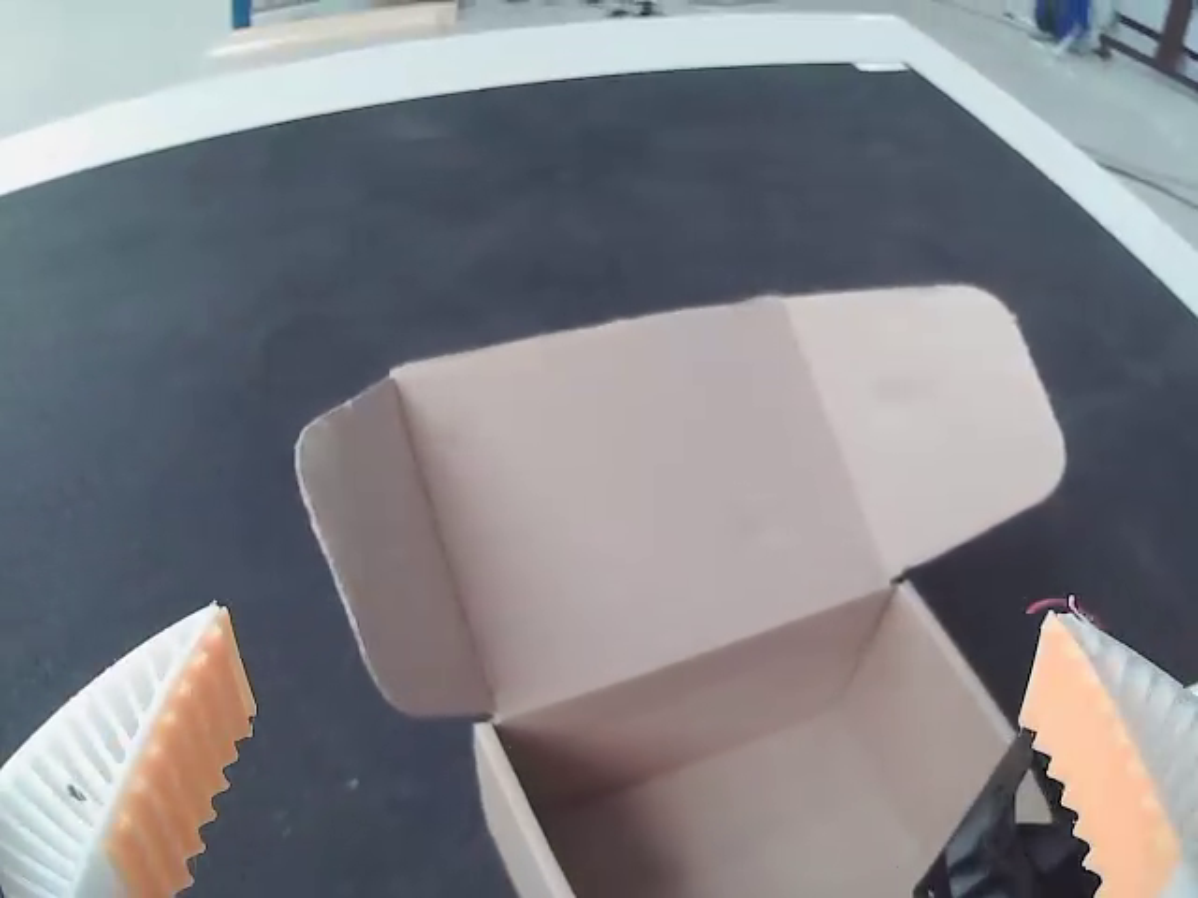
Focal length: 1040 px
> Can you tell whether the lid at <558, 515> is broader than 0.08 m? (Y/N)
Y
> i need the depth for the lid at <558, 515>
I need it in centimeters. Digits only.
35.7
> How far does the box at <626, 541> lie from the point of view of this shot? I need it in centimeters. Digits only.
36.3
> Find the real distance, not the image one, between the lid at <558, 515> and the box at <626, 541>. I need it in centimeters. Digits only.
2.6
